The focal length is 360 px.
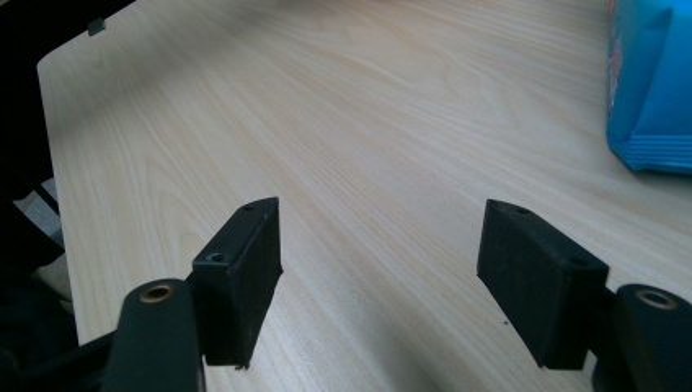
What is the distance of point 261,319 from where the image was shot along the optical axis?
0.283 ft

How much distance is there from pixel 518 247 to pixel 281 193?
5.36 inches

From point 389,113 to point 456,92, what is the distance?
0.039 metres

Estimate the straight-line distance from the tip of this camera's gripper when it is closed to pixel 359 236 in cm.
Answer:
5.3

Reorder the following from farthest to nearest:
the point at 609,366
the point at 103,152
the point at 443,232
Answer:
the point at 103,152
the point at 443,232
the point at 609,366

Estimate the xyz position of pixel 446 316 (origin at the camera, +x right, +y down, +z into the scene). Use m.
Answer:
(0.038, 0.045, 0.133)

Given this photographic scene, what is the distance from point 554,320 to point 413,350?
0.071 meters

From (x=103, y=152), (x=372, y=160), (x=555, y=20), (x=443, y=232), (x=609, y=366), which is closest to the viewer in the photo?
(x=609, y=366)

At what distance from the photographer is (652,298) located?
62 mm

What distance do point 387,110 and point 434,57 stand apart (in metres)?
0.051

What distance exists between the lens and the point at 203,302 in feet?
0.224

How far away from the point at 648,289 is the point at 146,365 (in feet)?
0.274

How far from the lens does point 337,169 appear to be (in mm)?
193

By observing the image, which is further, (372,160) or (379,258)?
(372,160)

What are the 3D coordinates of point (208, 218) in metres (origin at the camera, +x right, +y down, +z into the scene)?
(-0.078, 0.012, 0.200)

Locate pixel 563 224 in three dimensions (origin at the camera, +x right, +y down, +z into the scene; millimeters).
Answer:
(86, 11, 140)

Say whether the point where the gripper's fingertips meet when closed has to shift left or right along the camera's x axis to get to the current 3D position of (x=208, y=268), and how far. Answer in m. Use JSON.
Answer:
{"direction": "left", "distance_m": 0.035}

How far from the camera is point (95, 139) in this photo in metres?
0.289

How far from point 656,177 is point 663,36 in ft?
0.179

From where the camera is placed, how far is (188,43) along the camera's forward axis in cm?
34.7

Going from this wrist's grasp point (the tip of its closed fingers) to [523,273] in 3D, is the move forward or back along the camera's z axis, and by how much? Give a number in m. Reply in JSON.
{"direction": "back", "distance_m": 0.033}

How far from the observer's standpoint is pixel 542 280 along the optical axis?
0.237ft

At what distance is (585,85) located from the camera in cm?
17.5

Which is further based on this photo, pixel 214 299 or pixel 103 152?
pixel 103 152

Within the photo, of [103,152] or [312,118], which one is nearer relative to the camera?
[312,118]

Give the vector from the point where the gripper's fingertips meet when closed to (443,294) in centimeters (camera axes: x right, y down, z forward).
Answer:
(2.9, 3.2, 2.6)

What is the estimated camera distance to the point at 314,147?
208 millimetres
